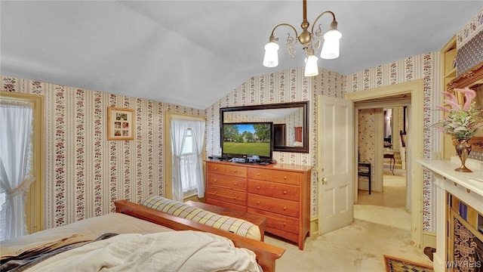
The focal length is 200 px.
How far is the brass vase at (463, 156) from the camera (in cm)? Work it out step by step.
Opposite edges: (463, 138), (463, 172)
Physical size ≈ 24.9 cm
Apparent size = 172 − 138 = 34 px
Distance = focal length × physical size ÷ apparent size = 200 × 24.9 ÷ 34 = 146.5 cm
